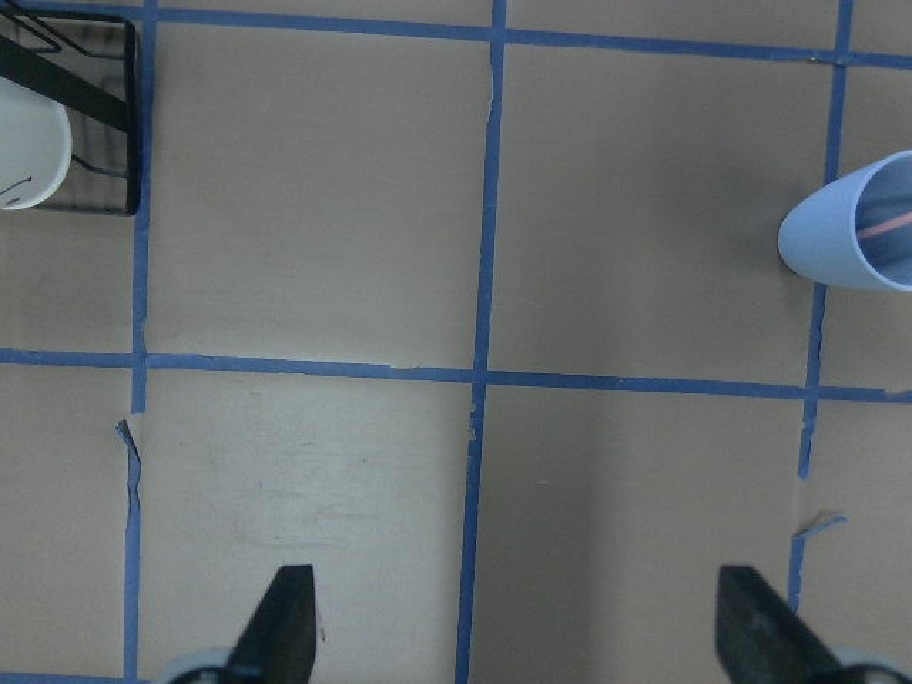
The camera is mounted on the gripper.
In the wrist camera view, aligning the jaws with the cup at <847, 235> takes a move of 8 inches right and 4 inches up.
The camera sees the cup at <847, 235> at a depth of 15 inches.
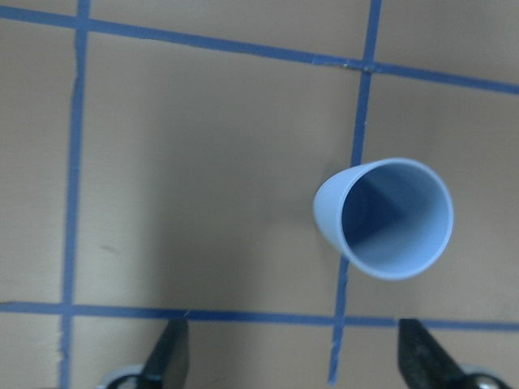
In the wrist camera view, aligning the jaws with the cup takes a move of 4 inches right and 1 inch up.
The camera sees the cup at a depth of 13 inches.
